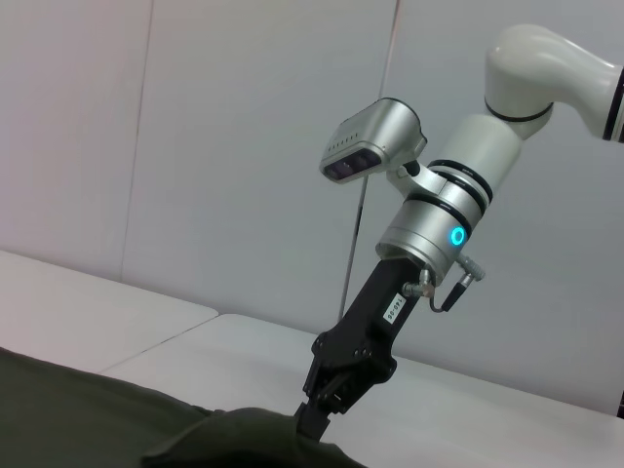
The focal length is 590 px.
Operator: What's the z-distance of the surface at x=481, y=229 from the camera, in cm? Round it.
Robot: 82 cm, roughly.
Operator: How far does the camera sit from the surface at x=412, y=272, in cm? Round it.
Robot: It's about 48 cm away.
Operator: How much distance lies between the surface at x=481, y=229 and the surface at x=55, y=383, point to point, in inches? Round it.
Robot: Roughly 22 in.
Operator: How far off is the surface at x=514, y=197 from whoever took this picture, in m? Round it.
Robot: Approximately 0.80 m.
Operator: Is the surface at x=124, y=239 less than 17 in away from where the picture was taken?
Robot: Nope
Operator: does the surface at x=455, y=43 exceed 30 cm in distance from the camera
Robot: Yep
